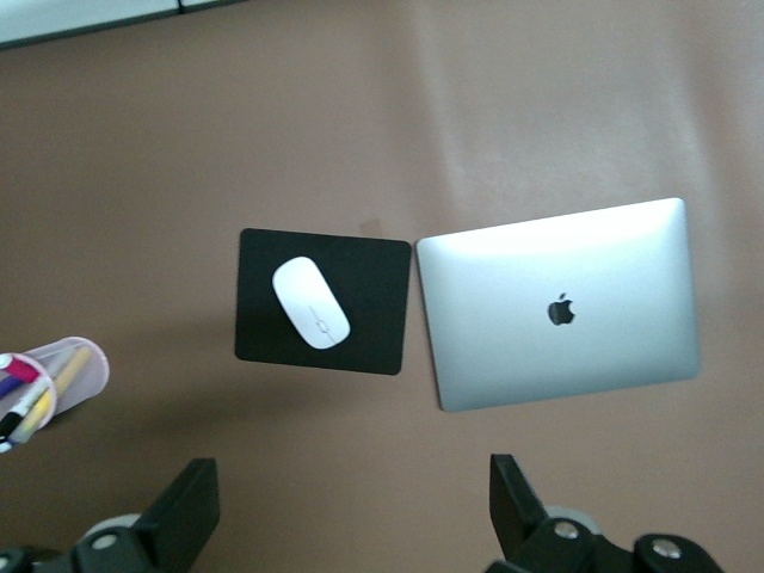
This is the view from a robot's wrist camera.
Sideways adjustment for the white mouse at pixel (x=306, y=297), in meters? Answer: 0.081 m left
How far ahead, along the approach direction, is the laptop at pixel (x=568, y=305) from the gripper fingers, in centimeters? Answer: Approximately 36.9 cm
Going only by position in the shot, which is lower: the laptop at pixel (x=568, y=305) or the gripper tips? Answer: The gripper tips
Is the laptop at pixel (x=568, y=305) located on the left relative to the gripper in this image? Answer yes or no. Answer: No
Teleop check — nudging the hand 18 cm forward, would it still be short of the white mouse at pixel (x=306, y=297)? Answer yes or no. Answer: Yes
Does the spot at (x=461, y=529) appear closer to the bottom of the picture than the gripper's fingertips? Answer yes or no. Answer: Yes
